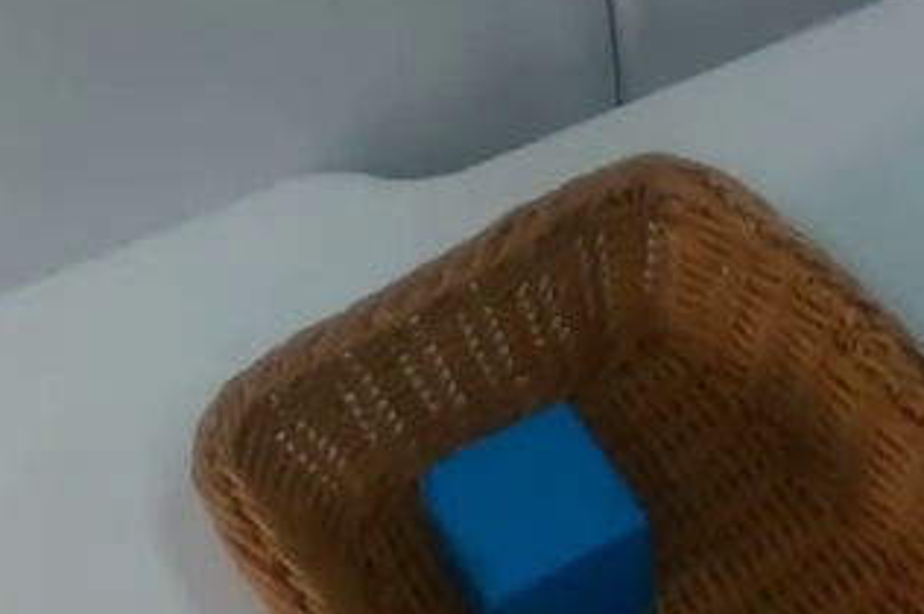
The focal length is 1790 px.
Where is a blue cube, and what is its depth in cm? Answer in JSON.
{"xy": [542, 527], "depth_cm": 50.1}
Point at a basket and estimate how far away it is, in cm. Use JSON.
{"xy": [881, 559], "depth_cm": 53.8}
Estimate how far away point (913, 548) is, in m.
0.530
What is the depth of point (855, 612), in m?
0.528
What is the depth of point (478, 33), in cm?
67.4
